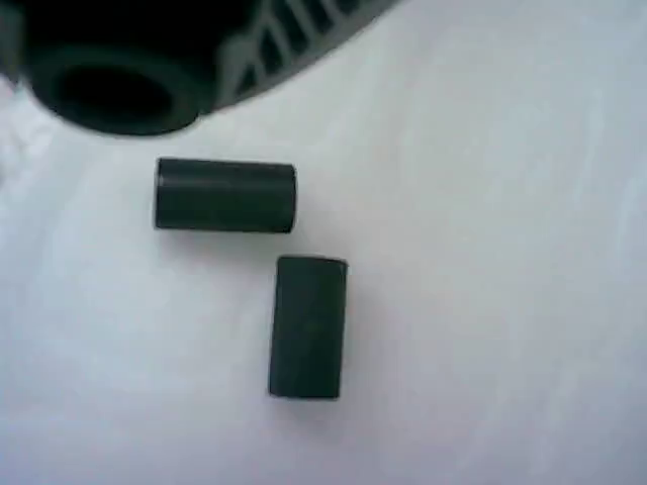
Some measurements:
> How far back from the lens is pixel (644, 84)? A rough figure will do. Spell it out.
Twenty-six centimetres
